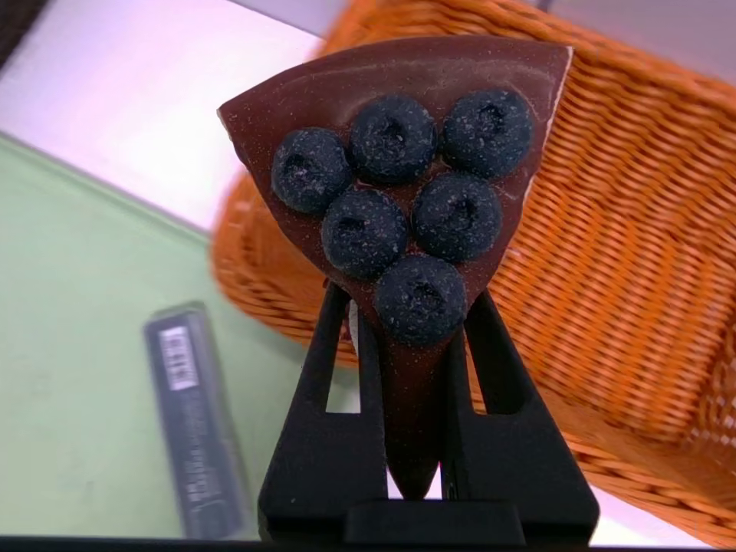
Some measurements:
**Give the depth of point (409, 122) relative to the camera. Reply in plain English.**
In camera coordinates, point (409, 122) has a depth of 84 millimeters.

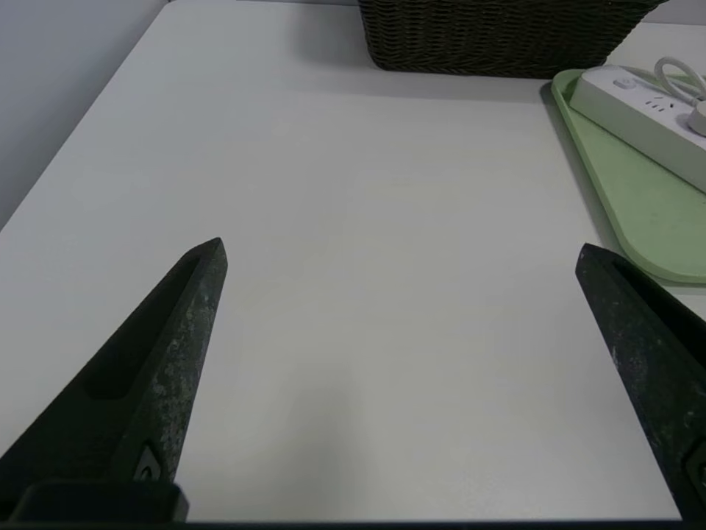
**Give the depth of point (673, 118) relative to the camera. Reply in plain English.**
In camera coordinates, point (673, 118) has a depth of 365 millimeters.

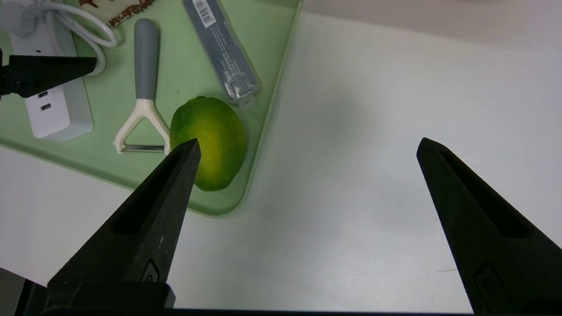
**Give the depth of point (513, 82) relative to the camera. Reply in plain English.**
In camera coordinates, point (513, 82) has a depth of 253 millimeters.

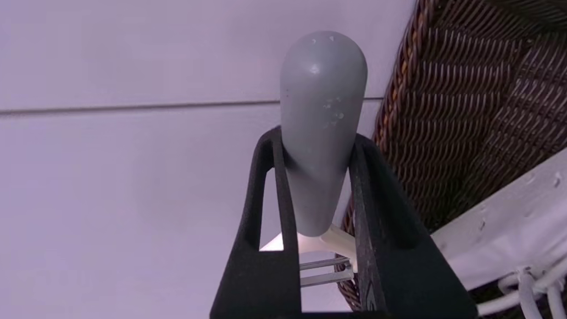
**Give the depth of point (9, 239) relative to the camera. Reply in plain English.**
In camera coordinates, point (9, 239) has a depth of 221 millimeters.

